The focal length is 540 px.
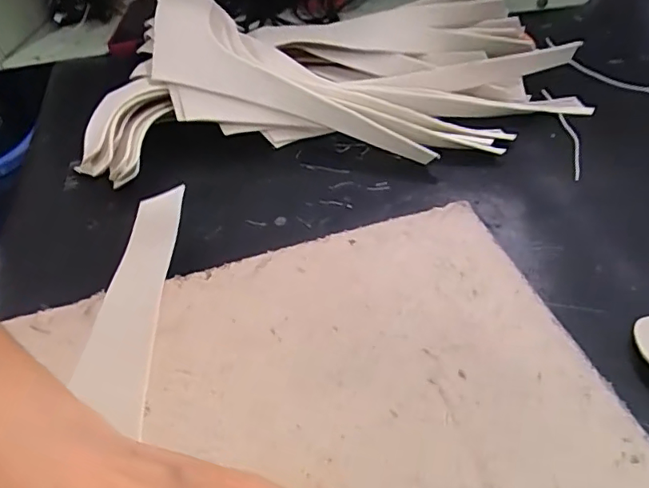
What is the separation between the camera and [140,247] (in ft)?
1.06

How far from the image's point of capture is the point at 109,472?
15.4cm

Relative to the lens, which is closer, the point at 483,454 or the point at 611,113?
the point at 483,454

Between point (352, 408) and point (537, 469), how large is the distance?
7.3 cm

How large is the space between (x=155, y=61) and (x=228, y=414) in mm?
327

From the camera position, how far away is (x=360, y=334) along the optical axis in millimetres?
260

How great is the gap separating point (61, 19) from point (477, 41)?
528 millimetres

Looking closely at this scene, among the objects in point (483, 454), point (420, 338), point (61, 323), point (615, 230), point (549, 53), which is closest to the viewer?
point (483, 454)

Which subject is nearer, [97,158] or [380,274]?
[380,274]

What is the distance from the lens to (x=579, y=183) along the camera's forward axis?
36.1 centimetres

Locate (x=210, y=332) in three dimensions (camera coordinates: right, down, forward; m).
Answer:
(-0.058, 0.045, 0.272)

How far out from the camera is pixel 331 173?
403mm

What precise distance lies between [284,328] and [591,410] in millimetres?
135

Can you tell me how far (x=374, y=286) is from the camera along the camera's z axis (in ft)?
0.92

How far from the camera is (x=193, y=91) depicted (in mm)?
426

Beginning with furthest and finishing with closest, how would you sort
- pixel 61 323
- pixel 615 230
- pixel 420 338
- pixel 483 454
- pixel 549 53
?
pixel 549 53
pixel 615 230
pixel 61 323
pixel 420 338
pixel 483 454

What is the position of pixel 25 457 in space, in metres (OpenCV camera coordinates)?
(-0.089, 0.064, 0.156)

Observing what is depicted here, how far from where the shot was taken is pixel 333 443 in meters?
0.22

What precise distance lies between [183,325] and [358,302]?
0.09 meters

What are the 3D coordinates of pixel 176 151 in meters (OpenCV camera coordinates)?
(-0.119, -0.074, 0.428)

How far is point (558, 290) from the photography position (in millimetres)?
295

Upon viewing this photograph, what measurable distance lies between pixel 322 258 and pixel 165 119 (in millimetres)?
230

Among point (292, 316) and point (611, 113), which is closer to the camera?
point (292, 316)
